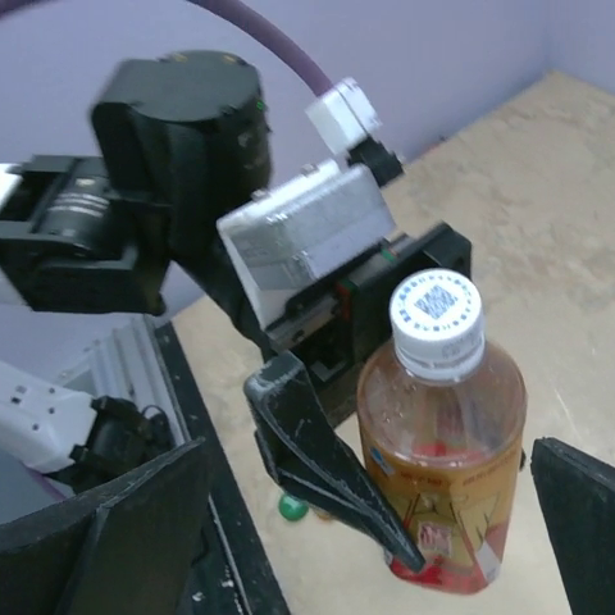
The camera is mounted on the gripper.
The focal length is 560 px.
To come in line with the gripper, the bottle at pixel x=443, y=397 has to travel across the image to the left.
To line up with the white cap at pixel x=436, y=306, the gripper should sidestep right.
